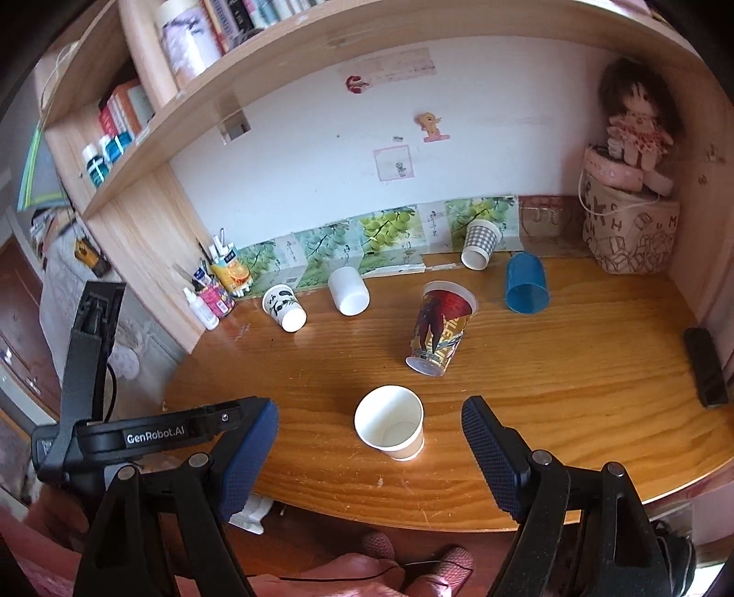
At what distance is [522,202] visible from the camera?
1.588 feet

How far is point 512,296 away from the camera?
417mm

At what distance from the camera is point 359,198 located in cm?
56.2

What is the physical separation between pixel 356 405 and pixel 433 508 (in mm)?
182

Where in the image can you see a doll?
(637, 136)

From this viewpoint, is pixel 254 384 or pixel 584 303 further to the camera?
pixel 254 384

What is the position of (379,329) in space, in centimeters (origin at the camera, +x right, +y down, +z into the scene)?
(1.4, 0.9, 48.3)

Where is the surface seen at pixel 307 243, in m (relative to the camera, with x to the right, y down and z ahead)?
(-0.160, -0.202, 0.674)

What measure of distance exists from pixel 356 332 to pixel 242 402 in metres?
0.33

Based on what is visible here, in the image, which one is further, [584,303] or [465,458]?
[584,303]

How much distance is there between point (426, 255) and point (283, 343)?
35.0cm

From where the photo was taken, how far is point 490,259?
52.3 cm

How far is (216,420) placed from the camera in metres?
0.14

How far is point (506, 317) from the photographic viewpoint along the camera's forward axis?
417 millimetres

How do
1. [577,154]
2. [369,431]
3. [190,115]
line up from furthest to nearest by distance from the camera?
[190,115] > [577,154] > [369,431]

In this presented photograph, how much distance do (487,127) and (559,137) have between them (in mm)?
148

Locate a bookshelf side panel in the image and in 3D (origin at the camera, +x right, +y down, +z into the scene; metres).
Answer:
[152, 257], at (-0.527, -0.160, 0.517)

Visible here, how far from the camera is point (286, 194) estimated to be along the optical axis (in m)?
0.58

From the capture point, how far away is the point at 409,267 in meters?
0.57
